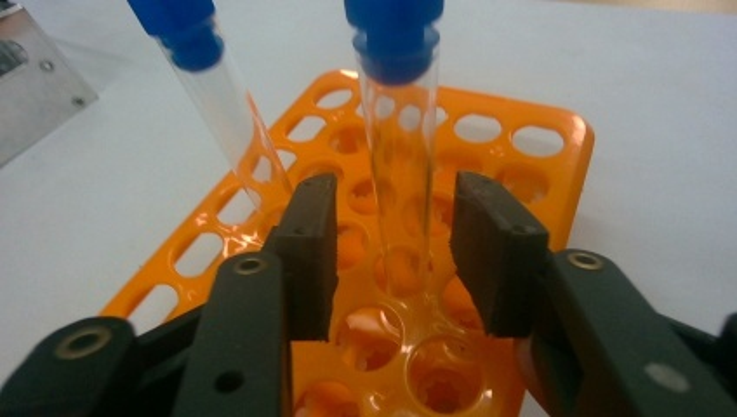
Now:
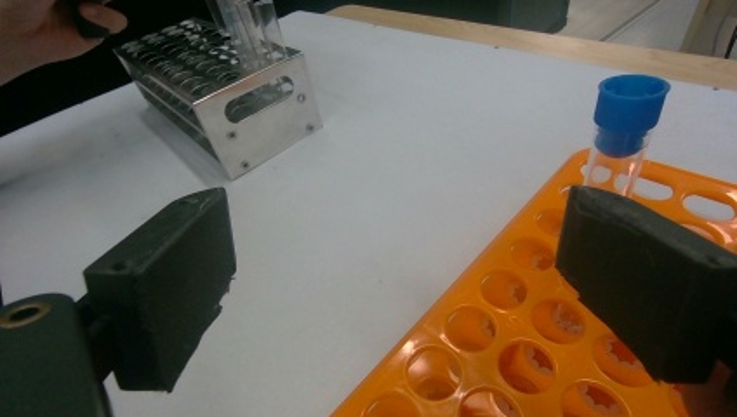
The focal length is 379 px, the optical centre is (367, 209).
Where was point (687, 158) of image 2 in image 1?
[459, 69]
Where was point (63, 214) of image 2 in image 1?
out of view
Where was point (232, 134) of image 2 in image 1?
out of view
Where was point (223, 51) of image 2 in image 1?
out of view
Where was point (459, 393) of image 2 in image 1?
hidden
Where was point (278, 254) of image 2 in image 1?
[27, 261]
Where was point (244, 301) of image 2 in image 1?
out of view
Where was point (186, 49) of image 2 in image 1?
out of view
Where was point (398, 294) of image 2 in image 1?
hidden
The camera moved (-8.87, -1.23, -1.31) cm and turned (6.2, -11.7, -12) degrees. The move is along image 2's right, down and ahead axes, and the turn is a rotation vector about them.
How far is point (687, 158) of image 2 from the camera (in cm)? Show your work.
Match in image 1: (459, 69)
Lens distortion: small
Corrected for the turn = (459, 69) rotated by (-6.2, 11.7, 12) degrees = (567, 136)
Disparity in x = 567 - 687 = -120 px
Pixels from centre = 567 - 367 = 200 px
Depth = (focal length * move right - pixels from centre * move ahead) / disparity = (379 * (-8.87) - 200 * (-1.31)) / (-120) = (-3361.73 - (-262)) / (-120) = -3099.73 / (-120) = 25.8 cm
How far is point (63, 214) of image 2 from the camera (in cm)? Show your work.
Match in image 1: out of view, so can't triangulate
Estimated depth ≈ 33.0 cm
